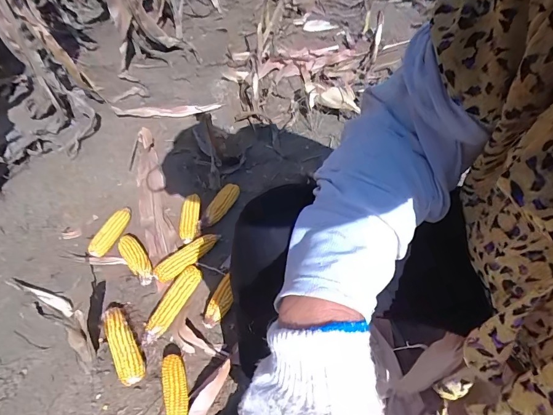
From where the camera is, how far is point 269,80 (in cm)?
149.8

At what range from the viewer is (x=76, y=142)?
1101 millimetres

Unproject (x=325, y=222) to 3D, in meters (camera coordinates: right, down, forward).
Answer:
(0.039, 0.012, 0.280)

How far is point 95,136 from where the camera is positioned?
3.843 feet

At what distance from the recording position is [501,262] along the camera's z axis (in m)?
0.254

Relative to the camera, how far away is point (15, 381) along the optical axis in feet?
2.288

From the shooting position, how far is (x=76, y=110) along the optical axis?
119.9 cm

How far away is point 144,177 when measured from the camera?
3.424 ft

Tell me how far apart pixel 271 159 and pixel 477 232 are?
0.881 metres

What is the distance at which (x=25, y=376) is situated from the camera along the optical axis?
2.315 ft

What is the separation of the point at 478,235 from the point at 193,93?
136.8 cm

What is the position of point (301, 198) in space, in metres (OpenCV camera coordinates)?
(0.026, -0.009, 0.379)

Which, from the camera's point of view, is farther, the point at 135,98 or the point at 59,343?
the point at 135,98

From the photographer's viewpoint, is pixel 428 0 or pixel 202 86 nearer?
pixel 202 86

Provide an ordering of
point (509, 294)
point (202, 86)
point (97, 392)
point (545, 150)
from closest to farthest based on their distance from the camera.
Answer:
point (545, 150)
point (509, 294)
point (97, 392)
point (202, 86)

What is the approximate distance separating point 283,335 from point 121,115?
4.070 feet

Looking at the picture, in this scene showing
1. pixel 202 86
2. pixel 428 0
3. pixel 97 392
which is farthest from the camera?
pixel 428 0

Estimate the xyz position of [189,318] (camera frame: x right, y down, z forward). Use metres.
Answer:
(-0.186, 0.240, 0.783)

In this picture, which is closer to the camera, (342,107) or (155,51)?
(342,107)

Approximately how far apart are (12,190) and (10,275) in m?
0.267

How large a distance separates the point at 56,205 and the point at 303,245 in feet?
3.076

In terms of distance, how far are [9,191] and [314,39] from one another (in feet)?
4.826

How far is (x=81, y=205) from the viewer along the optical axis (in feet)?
3.300
